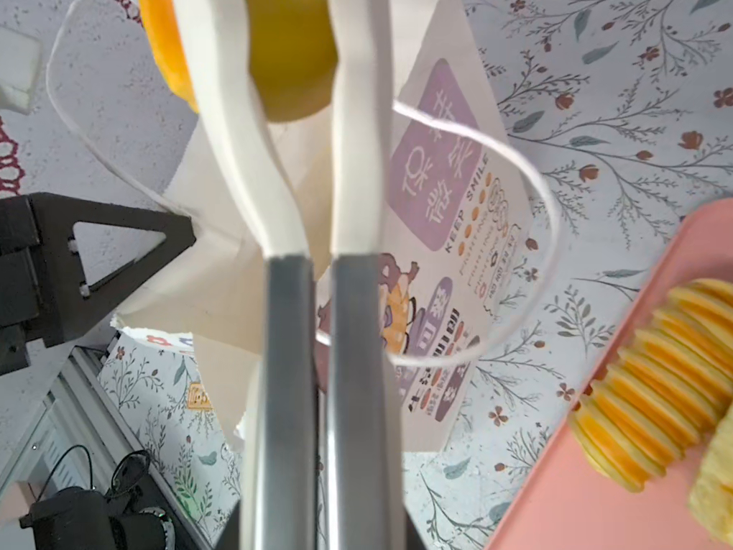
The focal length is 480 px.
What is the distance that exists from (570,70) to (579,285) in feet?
0.651

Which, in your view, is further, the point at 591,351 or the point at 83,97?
the point at 83,97

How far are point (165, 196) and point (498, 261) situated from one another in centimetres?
25.2

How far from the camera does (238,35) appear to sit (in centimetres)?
7.6

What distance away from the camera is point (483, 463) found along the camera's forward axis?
16.02 inches

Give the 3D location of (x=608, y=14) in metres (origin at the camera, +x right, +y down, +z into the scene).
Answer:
(0.226, -0.232, 0.468)

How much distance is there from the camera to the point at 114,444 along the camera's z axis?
1.949 feet

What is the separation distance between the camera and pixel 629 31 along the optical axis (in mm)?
454

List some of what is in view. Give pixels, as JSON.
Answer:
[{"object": "cord handle", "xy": [557, 231]}]

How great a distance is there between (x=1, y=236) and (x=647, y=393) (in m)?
0.372

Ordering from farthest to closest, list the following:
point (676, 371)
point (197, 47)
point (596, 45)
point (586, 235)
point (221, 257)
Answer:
point (596, 45), point (586, 235), point (676, 371), point (221, 257), point (197, 47)

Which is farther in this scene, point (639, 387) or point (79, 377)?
point (79, 377)

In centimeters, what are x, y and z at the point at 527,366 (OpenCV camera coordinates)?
(12.9, 6.9, 41.3)

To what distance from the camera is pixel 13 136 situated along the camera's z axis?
51.7 cm

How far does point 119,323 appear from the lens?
23.6cm

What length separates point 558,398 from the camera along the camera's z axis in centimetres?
39.7

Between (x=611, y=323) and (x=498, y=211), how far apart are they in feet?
0.429

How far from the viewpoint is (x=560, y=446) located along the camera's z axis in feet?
1.257
